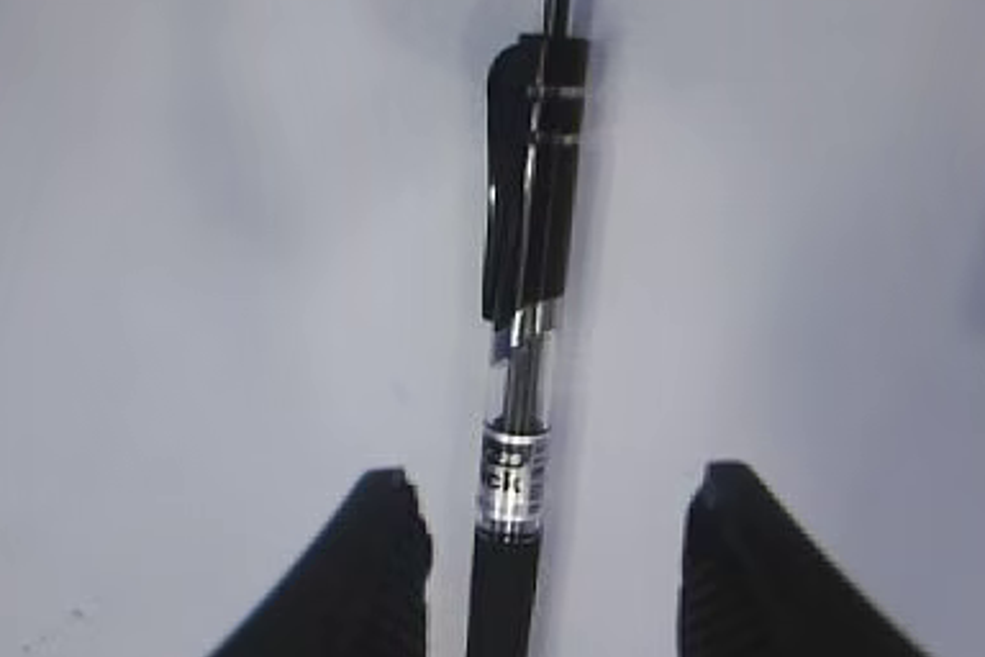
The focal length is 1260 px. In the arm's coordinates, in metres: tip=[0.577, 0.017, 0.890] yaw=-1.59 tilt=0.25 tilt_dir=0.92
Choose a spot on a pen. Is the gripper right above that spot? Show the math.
Pen: at (537, 80)
Where the gripper would land: (646, 236)
Gap right in the image ≈ -0.017 m
Gap up in the image ≈ 0.027 m
Image right, in the arm's axes = (cos(yaw), sin(yaw)) = (cos(-1.59), sin(-1.59)) = (-0.019, -1.000)
Image up, in the arm's axes = (-sin(yaw), cos(yaw)) = (1.000, -0.019)
Move = gap right · image right + gap up · image up = -0.017 · (-0.019, -1.000) + 0.027 · (1.000, -0.019) = (0.027, 0.016) m
New position = tip + move = (0.577, 0.017) + (0.027, 0.016) = (0.604, 0.033) m
Distance to move = √(0.027² + 0.016²) = 0.031 m
Lined up (within 0.02 m)? 0.031 ≥ 0.02, so no
